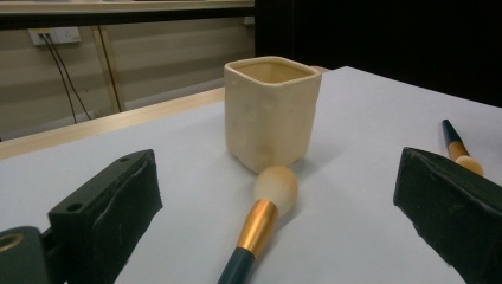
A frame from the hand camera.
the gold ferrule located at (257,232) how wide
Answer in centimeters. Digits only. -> 2.4
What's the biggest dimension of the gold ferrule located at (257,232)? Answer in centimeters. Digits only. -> 4.3
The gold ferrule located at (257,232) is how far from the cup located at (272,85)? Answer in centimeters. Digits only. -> 12.3
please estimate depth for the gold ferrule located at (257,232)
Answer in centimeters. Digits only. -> 19.8
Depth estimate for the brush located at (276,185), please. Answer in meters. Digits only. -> 0.226
